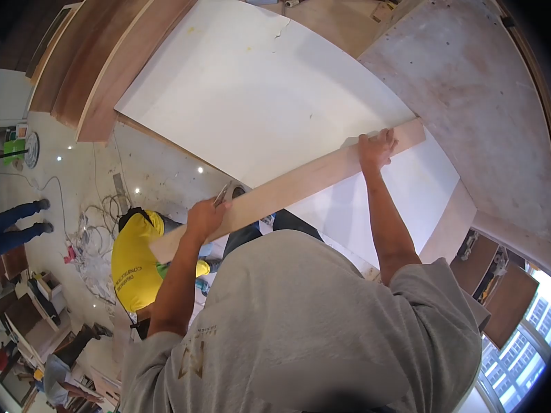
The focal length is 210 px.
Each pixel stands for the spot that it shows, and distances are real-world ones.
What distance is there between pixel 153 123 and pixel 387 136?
2.104ft

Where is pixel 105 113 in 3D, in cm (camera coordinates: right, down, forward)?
(-46.7, -27.0, 40.5)

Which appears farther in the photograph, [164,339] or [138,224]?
[138,224]

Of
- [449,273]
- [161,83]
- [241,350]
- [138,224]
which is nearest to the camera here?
[241,350]

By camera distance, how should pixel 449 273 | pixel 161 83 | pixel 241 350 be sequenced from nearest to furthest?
pixel 241 350, pixel 449 273, pixel 161 83

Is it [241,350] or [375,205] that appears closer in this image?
[241,350]

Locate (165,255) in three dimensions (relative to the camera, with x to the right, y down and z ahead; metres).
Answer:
(-0.325, 0.146, 0.559)

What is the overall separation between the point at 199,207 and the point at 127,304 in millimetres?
719

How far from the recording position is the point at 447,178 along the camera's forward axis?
58.0cm

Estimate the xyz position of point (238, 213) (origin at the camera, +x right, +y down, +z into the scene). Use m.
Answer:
(-0.097, 0.019, 0.547)

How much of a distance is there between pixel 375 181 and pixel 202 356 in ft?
1.560

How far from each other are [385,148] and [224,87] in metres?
0.449

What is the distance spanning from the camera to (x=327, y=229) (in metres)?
0.597

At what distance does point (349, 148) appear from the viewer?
1.871 feet

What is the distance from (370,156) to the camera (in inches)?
18.60

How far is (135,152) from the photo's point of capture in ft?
3.878

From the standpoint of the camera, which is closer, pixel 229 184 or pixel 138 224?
pixel 229 184

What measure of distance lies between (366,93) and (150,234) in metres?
1.088

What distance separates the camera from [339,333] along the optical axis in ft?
0.609

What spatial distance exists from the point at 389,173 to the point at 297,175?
29.7cm

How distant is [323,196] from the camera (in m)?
0.580

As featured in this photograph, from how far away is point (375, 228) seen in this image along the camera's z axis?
435 mm

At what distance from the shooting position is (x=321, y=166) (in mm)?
569
